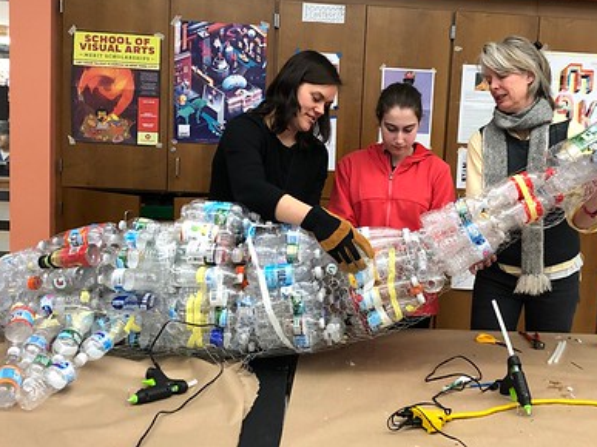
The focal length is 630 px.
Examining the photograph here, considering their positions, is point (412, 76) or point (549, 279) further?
point (412, 76)

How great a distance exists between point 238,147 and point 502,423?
0.99m

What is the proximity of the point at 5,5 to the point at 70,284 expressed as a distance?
8.33ft

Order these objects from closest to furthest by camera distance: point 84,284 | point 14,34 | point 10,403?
point 10,403, point 84,284, point 14,34

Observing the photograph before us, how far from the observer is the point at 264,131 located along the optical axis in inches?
72.1

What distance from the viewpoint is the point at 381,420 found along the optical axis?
51.9 inches

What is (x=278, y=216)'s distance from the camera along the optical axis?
5.36ft

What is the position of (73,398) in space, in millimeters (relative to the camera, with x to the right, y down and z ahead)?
(-491, 384, 1440)

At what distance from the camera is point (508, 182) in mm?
1550

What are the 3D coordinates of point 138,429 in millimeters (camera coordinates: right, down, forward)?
(-316, 409, 1289)

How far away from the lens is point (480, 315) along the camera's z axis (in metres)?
1.96

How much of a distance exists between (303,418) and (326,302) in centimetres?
34

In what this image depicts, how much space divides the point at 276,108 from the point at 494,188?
663 mm

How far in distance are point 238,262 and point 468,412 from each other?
664mm

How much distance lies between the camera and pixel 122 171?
10.3 feet

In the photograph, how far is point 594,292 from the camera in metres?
3.09

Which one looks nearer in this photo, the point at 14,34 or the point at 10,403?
the point at 10,403

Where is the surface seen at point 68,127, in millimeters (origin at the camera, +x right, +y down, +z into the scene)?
(-1098, -465, 3137)

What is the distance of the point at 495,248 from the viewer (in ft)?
5.02

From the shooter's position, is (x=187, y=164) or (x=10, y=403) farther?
(x=187, y=164)

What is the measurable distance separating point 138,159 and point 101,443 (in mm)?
2059

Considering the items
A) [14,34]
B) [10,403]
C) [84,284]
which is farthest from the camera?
[14,34]

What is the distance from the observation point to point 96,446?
4.04 ft
